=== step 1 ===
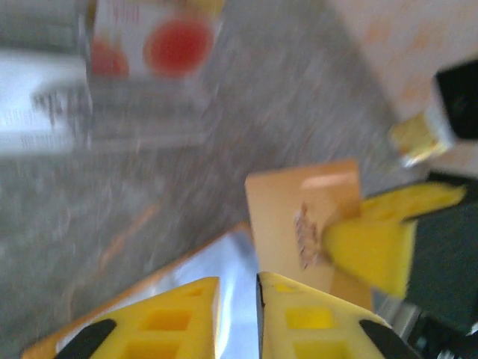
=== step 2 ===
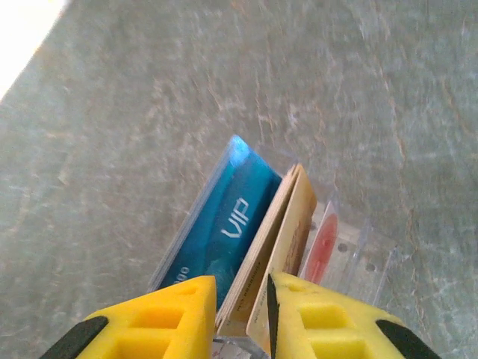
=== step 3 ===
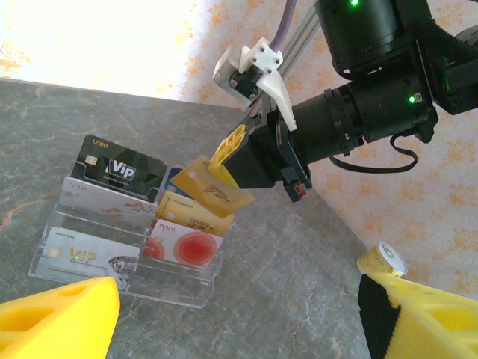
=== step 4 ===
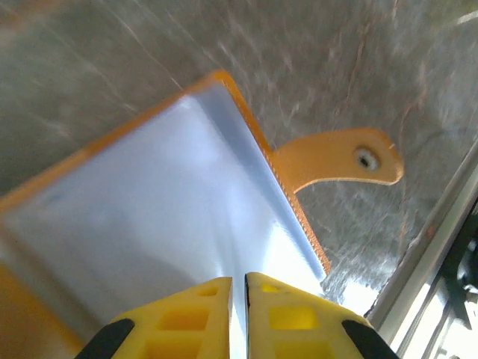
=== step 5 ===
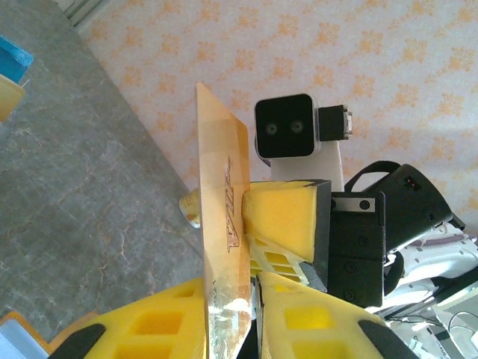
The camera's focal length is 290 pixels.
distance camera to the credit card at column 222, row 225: 9.2 cm.
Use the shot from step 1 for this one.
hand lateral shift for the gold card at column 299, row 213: Right: 2.9 cm.
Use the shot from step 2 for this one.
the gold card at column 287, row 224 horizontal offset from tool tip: Right: 2.5 cm.
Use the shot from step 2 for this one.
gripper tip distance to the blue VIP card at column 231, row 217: 6.0 cm.
